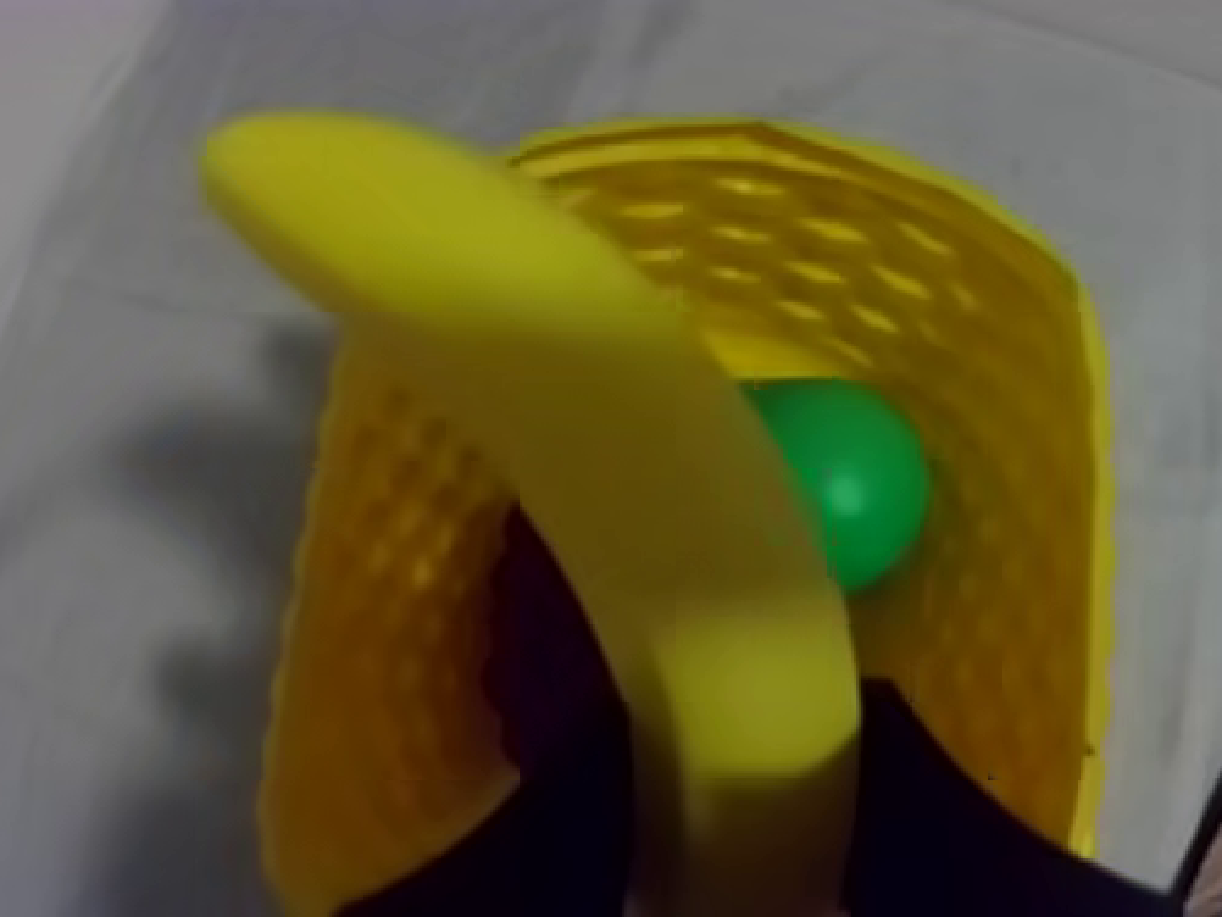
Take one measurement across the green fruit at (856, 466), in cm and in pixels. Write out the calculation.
Physical size ≈ 6.1 cm
Opposite edges: (815, 380), (902, 560)
Apparent size = √((902 - 815)² + (560 - 380)²) = 200 px
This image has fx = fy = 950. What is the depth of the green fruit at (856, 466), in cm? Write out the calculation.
Distance from the camera = focal length · physical size / apparent size = 950 · 6.1 / 200 = 29.0 cm
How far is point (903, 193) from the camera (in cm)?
25.9
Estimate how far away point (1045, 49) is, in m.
0.397
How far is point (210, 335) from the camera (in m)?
0.342
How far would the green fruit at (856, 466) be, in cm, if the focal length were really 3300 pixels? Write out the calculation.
Distance from the camera = focal length · physical size / apparent size = 3300 · 6.1 / 200 = 100.7 cm
